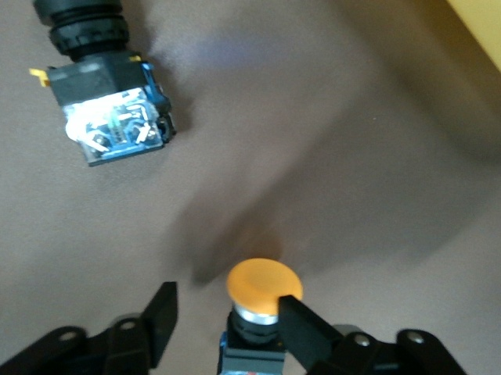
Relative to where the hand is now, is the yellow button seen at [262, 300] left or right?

Should be right.

